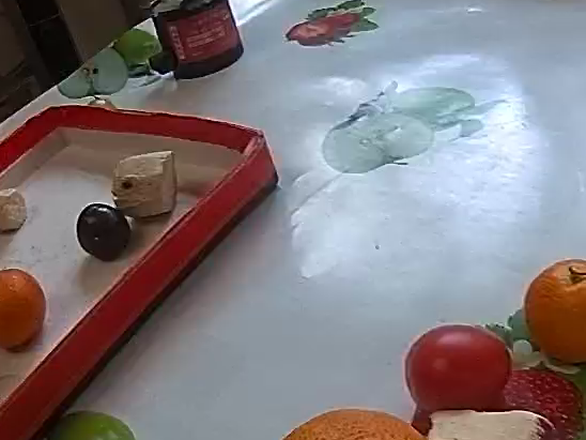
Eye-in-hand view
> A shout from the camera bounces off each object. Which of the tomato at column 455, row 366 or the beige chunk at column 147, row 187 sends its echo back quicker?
the tomato
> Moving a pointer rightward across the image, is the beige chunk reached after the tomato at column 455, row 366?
no
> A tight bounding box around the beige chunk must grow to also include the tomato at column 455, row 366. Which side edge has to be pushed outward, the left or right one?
right
